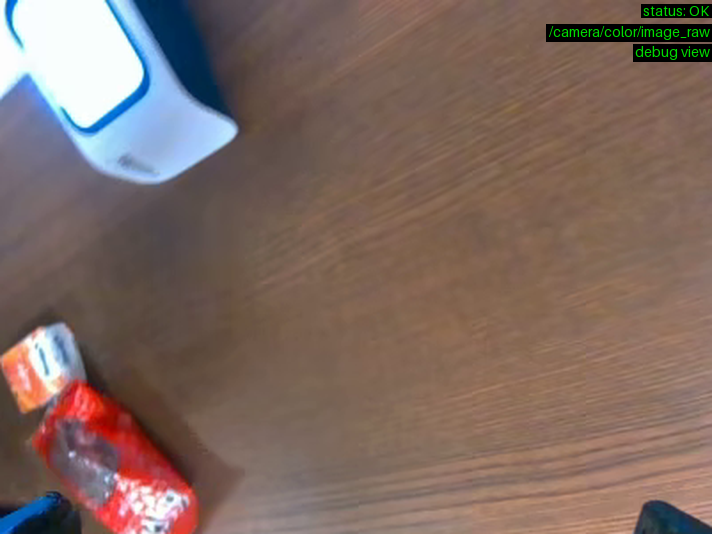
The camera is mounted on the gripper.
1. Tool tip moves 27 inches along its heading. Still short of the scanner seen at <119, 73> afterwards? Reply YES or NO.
NO
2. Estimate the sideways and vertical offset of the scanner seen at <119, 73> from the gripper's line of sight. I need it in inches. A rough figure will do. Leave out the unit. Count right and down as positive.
[-5, -2]
